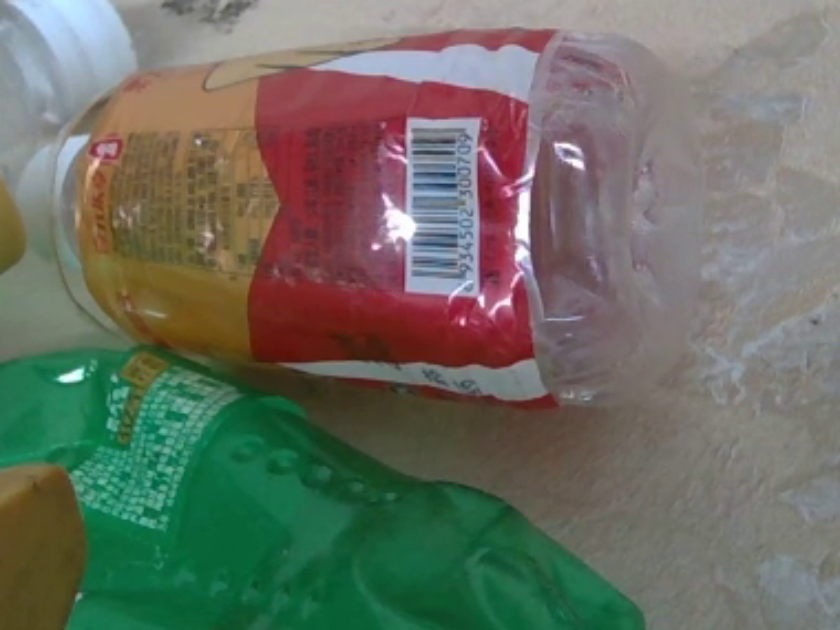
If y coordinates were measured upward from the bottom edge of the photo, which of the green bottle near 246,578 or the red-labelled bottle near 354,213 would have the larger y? the red-labelled bottle
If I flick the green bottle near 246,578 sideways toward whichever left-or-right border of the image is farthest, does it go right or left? right
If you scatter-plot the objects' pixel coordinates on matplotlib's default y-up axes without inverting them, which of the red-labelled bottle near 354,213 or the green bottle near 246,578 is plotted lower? the red-labelled bottle
